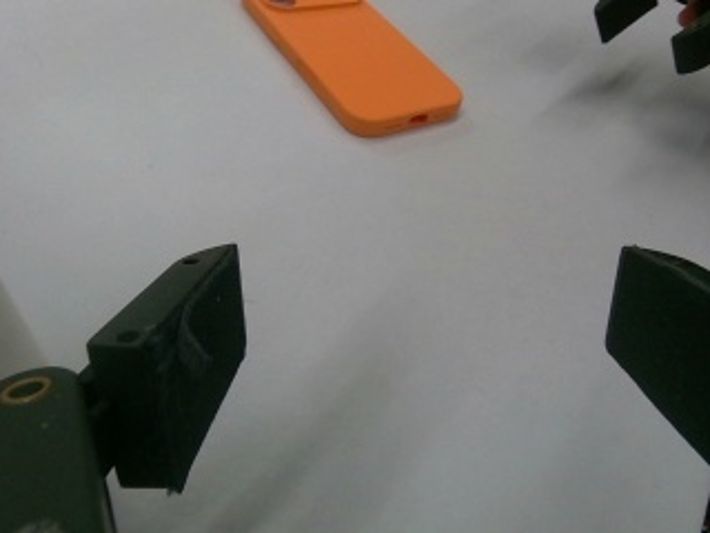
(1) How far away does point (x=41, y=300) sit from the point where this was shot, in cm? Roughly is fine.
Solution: Its depth is about 16 cm.
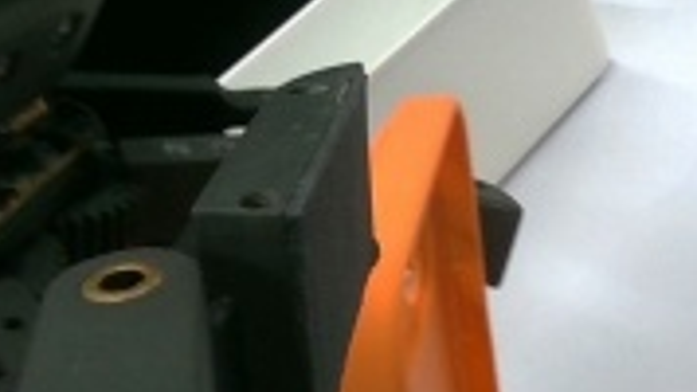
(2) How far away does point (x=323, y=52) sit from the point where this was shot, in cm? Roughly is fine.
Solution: Its depth is about 43 cm.
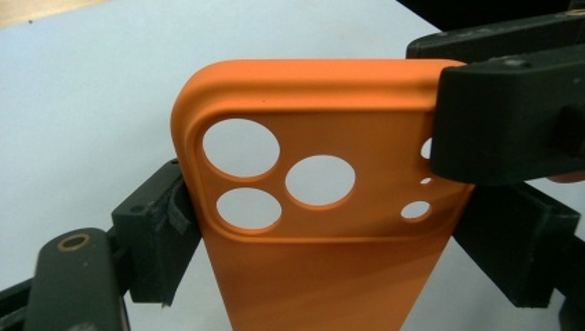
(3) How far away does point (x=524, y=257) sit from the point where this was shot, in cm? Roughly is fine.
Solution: Its depth is about 6 cm.
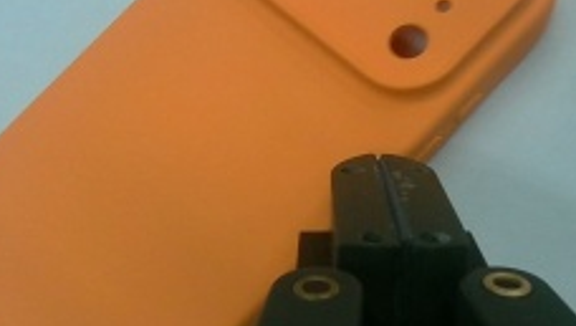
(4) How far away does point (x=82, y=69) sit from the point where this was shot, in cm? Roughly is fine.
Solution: Its depth is about 13 cm.
